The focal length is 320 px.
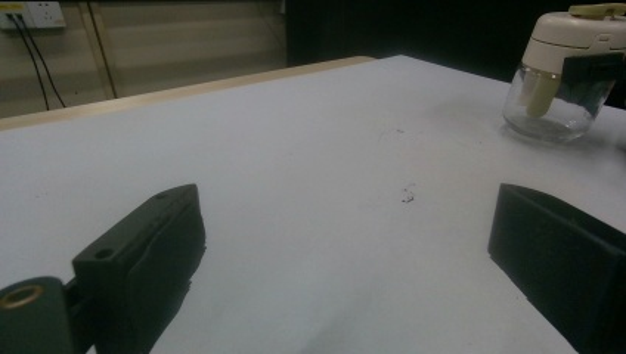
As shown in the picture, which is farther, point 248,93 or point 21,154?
point 248,93

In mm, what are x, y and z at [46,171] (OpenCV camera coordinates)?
(-217, -5, 258)

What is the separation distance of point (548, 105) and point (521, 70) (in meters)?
0.05

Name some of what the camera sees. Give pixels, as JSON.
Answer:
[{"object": "glass jar", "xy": [554, 111]}]

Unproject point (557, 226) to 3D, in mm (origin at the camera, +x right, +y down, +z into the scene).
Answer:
(53, 11, 68)

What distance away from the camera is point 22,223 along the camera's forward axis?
0.691ft

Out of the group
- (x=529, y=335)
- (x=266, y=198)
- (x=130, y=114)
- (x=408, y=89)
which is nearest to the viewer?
(x=529, y=335)

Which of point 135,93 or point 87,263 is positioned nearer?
point 87,263

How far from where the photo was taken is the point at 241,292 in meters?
0.18

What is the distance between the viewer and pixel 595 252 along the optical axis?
0.199ft

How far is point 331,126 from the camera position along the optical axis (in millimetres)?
362

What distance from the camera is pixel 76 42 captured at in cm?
116.7

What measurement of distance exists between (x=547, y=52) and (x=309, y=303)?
0.33m

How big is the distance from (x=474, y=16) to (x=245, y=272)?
795 millimetres

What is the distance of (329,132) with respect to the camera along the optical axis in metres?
0.35

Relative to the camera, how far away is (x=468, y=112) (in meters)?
0.42

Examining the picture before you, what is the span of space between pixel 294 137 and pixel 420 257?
0.18 meters

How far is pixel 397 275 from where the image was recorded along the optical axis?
0.19 metres
